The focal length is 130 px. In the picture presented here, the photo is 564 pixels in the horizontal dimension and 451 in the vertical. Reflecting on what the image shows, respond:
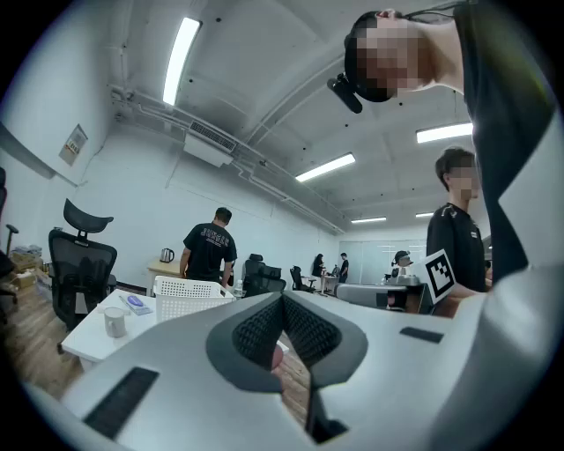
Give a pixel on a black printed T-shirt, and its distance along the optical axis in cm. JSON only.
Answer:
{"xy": [211, 250], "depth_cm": 123.8}

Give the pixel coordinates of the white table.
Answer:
[89,332]

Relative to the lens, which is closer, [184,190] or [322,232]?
[184,190]

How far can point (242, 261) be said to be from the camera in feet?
10.28

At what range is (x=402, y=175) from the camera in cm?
287.1

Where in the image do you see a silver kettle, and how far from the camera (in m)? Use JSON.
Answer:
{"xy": [167, 254], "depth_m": 1.737}

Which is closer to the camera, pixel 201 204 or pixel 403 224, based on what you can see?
pixel 201 204

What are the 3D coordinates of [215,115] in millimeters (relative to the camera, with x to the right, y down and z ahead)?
(-1288, -2162, 2010)

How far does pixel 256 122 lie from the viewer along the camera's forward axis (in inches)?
84.85

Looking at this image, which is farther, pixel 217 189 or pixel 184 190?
pixel 217 189

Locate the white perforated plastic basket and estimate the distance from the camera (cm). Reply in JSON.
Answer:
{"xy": [188, 298], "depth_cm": 44.4}

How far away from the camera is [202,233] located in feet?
3.97

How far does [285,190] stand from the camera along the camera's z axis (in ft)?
12.59

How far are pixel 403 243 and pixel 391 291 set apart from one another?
5.87 m

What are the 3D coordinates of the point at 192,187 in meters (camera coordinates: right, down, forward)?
(-1.908, -0.838, 2.503)

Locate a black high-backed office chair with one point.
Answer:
(81, 265)

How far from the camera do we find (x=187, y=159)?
241.1 centimetres

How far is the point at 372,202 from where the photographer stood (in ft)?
14.32

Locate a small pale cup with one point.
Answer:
(115, 321)

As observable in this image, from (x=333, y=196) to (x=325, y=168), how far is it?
296.2cm

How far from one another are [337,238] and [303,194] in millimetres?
3102

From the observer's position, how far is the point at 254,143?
2790 millimetres

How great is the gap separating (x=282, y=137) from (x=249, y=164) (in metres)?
0.94
